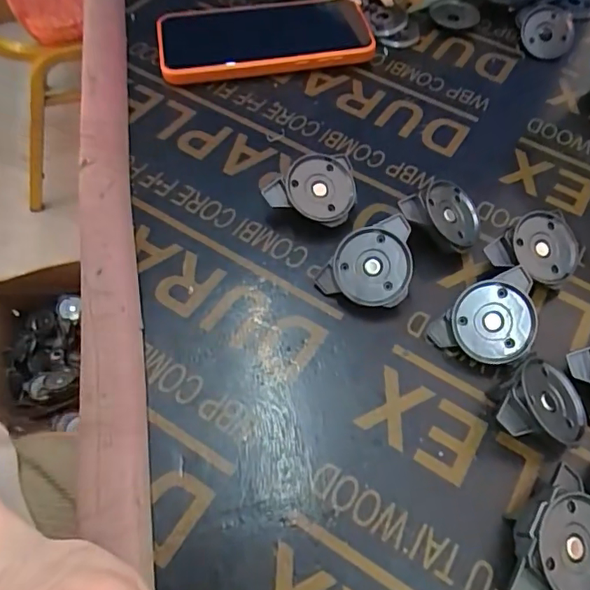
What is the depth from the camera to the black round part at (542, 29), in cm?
43.1
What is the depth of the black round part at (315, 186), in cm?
31.6
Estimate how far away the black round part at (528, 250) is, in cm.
30.3
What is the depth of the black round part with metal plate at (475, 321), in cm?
27.5
